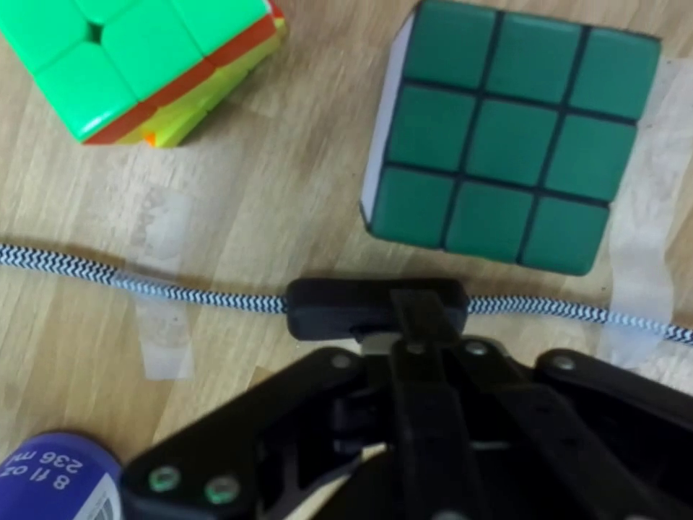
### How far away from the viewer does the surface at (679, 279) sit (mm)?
about 187 mm

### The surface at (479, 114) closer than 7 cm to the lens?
no

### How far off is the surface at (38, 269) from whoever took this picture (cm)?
about 17.9 cm

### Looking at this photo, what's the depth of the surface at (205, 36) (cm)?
about 11.4 cm

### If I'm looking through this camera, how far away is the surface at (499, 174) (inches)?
about 4.8 in

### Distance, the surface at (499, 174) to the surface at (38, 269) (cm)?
about 15.4 cm

